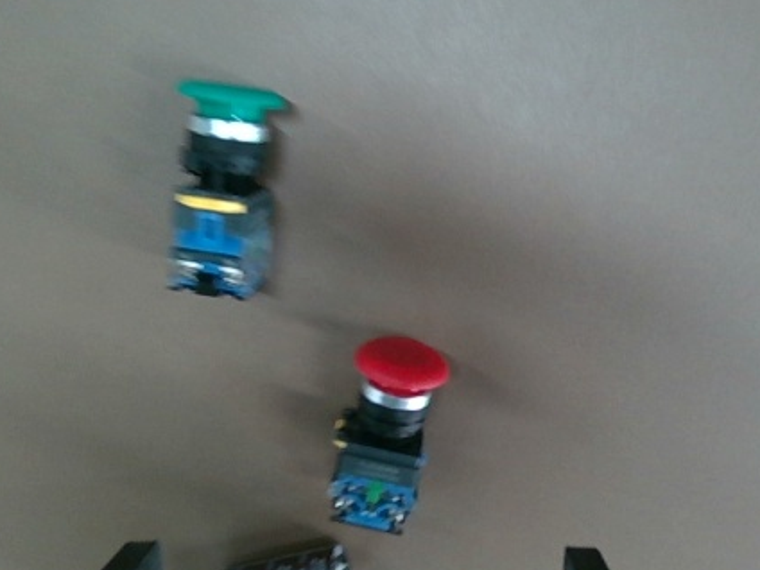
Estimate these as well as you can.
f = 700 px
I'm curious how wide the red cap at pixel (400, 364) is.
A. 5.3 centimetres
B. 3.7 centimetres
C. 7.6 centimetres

B. 3.7 centimetres

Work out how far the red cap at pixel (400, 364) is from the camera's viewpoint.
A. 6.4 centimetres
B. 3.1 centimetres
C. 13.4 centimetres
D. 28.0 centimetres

D. 28.0 centimetres

